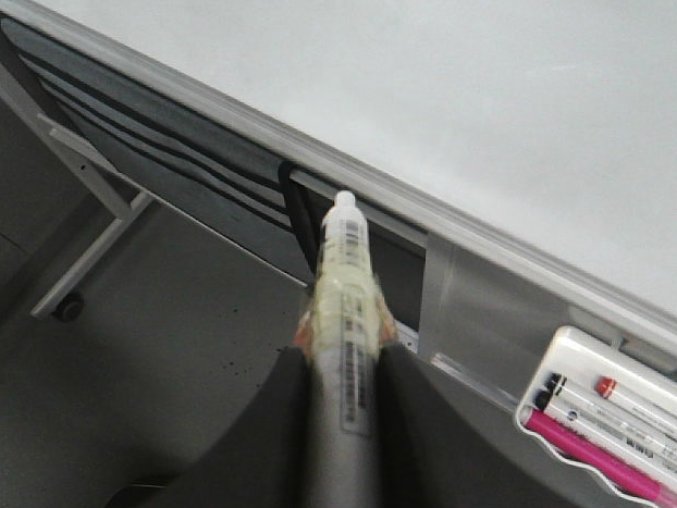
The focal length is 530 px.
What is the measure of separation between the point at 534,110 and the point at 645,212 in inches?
2.67

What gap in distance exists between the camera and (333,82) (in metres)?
0.298

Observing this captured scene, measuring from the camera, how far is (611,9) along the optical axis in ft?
0.699

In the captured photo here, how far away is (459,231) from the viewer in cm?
29.4

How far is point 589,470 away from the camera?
0.368 meters

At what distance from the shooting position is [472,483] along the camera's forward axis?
0.066 meters

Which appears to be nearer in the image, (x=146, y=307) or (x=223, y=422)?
(x=223, y=422)

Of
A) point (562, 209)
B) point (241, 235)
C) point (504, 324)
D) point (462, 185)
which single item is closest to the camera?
point (562, 209)

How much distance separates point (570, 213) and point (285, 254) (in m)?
0.416

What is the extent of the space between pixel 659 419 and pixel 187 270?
3.365ft

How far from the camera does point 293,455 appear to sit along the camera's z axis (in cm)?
8.3

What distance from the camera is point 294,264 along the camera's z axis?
2.153ft

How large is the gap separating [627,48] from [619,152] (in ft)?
0.145

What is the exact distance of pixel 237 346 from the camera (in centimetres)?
114.0

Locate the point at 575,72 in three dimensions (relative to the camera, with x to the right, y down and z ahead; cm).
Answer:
(10.3, -7.9, 23.0)

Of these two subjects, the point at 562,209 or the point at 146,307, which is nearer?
the point at 562,209

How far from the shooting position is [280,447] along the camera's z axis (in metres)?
0.077

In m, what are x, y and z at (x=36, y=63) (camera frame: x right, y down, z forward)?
(-0.337, -0.213, 0.599)

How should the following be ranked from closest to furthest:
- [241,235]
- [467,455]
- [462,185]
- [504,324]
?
[467,455], [462,185], [504,324], [241,235]

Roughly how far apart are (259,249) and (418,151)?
1.405ft

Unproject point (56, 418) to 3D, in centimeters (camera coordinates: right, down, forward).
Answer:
(-57.8, 33.6, 111.9)

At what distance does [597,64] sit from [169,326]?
109.1cm

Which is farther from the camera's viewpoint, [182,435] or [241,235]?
[182,435]
